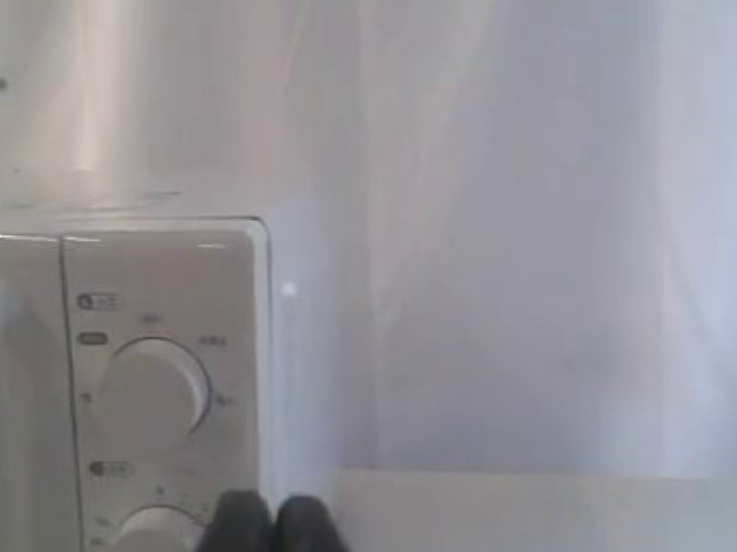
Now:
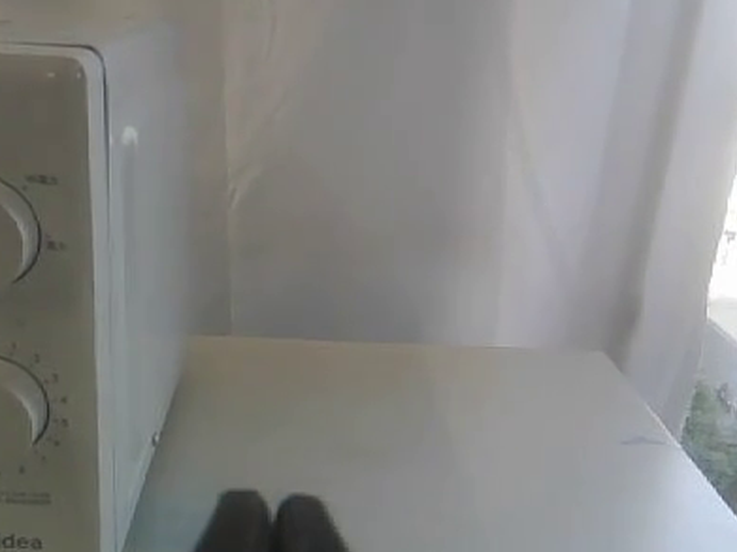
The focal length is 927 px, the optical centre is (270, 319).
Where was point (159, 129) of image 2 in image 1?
[312, 277]
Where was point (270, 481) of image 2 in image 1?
out of view
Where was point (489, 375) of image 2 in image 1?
[657, 511]
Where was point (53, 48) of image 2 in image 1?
[223, 222]
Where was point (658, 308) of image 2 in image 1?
out of view
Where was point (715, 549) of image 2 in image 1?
out of view
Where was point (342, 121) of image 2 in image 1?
[486, 253]
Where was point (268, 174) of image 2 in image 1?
[413, 306]
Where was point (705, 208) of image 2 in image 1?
out of view
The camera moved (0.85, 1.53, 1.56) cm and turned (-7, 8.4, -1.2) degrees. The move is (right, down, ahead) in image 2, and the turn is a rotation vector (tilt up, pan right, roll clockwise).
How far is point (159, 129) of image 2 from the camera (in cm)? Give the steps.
Match in image 1: (312, 277)
Lens distortion: small
Without the rotation = (312, 277) rotated by (7, -8.4, 1.2) degrees = (177, 161)
Shift in y = 161 - 129 = 32 px
Pixels from centre = 161 - 319 = -158 px
Depth = (focal length × move down - pixels from centre × move ahead) / shift = (927 × 1.53 - (-158) × 1.56) / 32 = (1418.31 - (-246.48)) / 32 = 1664.79 / 32 = 52.0 cm
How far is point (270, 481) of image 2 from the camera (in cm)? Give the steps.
Match in image 1: out of view, so can't triangulate
Depth by eye ≈ 54.6 cm
